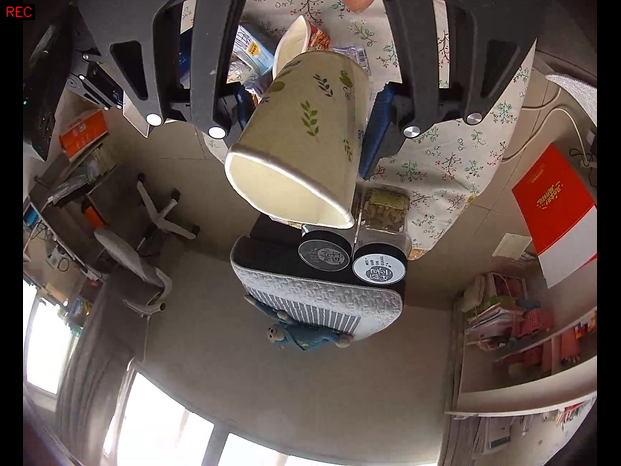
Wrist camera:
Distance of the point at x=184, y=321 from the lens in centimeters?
From where the picture was taken, the point at x=184, y=321 is about 112.2 cm away.

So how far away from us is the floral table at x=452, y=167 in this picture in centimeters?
The camera is separated from the floral table at x=452, y=167 by 33.6 cm.

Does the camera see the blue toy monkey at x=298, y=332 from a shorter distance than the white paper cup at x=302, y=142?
no

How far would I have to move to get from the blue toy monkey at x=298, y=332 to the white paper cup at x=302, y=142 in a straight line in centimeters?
The real-world distance between the blue toy monkey at x=298, y=332 and the white paper cup at x=302, y=142 is approximately 90.4 cm.

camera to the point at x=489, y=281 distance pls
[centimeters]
From the viewpoint of this photo, the point at x=489, y=281 is 85.3 cm away.

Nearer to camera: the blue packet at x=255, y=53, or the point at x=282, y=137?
For the blue packet at x=255, y=53 versus the point at x=282, y=137, closer to the camera is the point at x=282, y=137.

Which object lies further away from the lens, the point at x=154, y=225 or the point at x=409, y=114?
Between the point at x=409, y=114 and the point at x=154, y=225, the one that lies farther from the camera is the point at x=154, y=225.

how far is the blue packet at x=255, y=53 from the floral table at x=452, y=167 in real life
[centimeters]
The blue packet at x=255, y=53 lies at a distance from the floral table at x=452, y=167 of about 38.4 cm.

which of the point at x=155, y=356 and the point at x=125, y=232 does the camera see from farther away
Between the point at x=125, y=232 and the point at x=155, y=356, the one that lies farther from the camera is the point at x=125, y=232.

